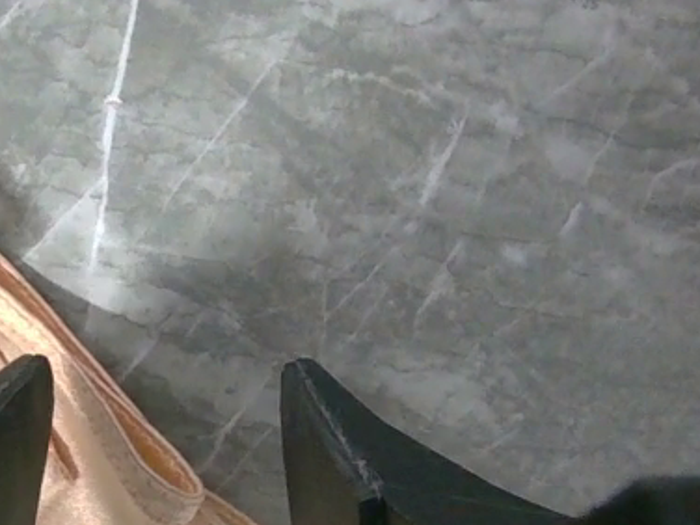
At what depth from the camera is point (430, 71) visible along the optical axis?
0.497 feet

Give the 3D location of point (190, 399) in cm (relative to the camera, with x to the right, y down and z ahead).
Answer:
(-3.3, 2.8, 16.3)

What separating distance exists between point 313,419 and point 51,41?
0.100m

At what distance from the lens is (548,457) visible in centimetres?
15.7

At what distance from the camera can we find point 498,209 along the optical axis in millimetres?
153

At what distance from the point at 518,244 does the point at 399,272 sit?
2.2cm

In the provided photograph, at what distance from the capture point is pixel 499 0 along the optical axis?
0.149 metres

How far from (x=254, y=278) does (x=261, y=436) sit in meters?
0.032

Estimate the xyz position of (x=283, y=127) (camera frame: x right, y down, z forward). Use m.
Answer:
(-0.013, -0.026, 0.155)

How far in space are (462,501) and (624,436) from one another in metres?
0.083

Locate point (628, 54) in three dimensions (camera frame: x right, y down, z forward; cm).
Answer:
(4.6, -3.5, 14.8)

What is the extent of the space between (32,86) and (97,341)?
0.055m

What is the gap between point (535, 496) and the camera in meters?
0.158

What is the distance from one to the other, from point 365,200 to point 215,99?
3.5 cm

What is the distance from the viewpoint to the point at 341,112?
6.06 inches

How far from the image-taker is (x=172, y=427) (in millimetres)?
164

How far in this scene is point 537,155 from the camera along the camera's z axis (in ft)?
0.497

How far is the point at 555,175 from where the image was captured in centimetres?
15.1
